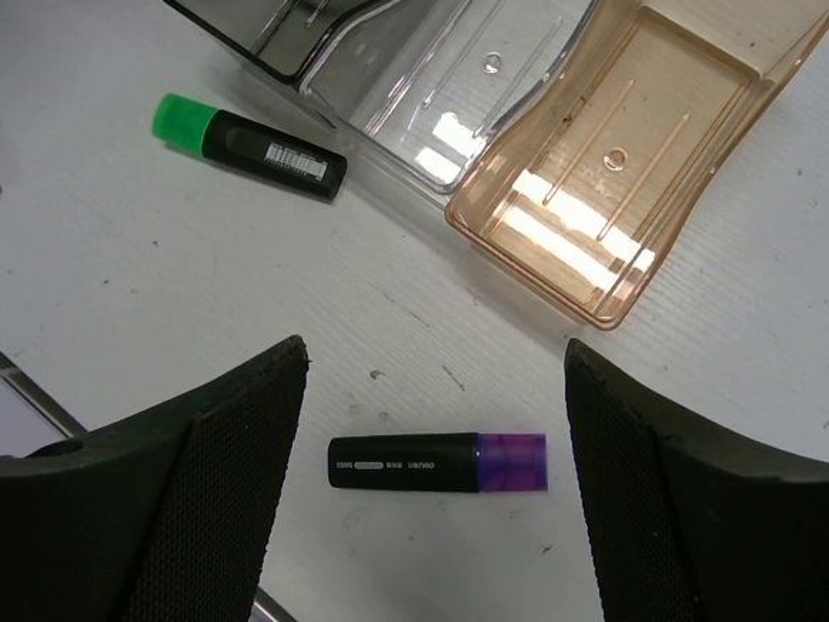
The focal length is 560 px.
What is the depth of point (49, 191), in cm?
31.2
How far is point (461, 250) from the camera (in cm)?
28.2
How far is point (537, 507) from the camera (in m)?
0.267
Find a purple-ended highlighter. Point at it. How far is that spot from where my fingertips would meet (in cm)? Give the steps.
Where the fingertips would meet: pixel (433, 350), depth: about 14.9 cm
Purple-ended highlighter: pixel (467, 464), depth: about 25.6 cm
Forward = object depth - fingertip depth = 25.6 - 14.9 = 10.7 cm
Right of the fingertips: about 1.1 cm
Down from the fingertips: about 6.4 cm
Total distance = sqrt(forward^2 + right^2 + down^2) = sqrt(10.7^2 + 1.1^2 + 6.4^2) = 12.5 cm
